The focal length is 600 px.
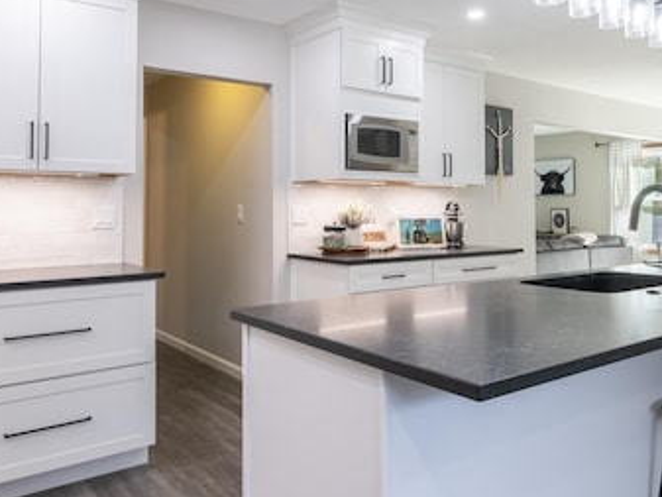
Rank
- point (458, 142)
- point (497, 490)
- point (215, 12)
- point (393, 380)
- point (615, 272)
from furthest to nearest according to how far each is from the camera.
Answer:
point (458, 142), point (215, 12), point (615, 272), point (497, 490), point (393, 380)

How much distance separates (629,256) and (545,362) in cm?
582

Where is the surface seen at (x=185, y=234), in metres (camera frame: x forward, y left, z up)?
(5.11, 1.23, 0.14)

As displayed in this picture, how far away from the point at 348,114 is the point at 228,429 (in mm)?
1966

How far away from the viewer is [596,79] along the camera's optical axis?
5.65 metres

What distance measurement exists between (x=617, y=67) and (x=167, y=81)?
3989 millimetres

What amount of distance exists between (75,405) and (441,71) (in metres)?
3.37

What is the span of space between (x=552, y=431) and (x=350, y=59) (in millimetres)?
2657

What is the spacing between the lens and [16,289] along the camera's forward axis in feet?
8.30

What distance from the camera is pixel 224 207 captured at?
178 inches

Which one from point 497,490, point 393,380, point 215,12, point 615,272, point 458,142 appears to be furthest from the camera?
point 458,142

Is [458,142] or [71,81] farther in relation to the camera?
[458,142]

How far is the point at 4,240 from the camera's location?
2.97m

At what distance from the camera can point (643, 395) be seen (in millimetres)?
1935

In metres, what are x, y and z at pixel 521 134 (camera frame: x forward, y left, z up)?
(5.64, -1.82, 1.10)

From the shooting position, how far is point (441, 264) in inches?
158

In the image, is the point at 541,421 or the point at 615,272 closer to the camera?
the point at 541,421

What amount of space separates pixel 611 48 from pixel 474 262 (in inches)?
79.6

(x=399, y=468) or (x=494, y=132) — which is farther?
(x=494, y=132)

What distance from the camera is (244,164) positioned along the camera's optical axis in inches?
167

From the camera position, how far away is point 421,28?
3954 millimetres

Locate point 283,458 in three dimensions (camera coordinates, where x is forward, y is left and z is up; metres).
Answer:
(1.61, 0.12, -0.53)

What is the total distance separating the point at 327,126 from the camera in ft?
12.2
